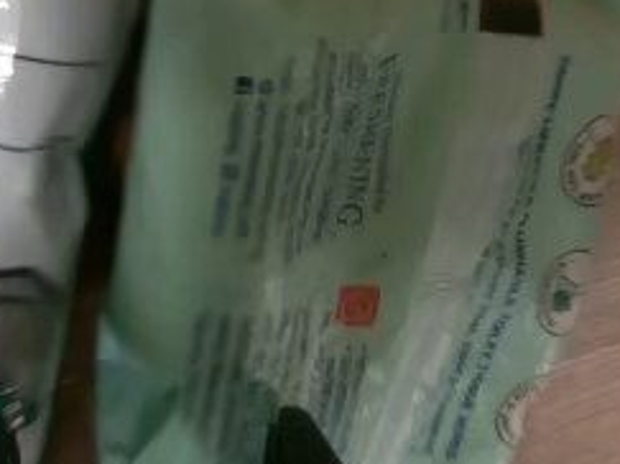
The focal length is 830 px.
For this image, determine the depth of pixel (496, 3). 9.7 cm.
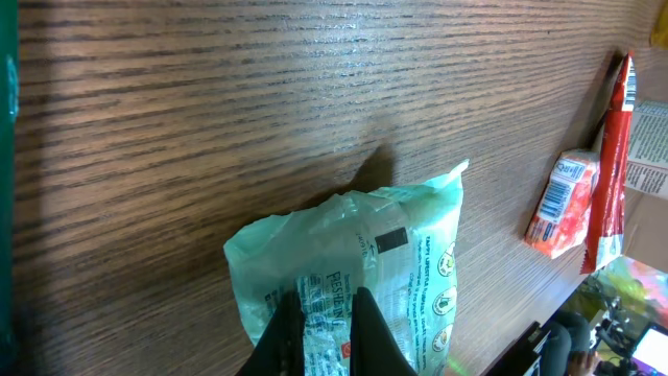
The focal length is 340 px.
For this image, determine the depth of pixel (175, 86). 6.7 cm.
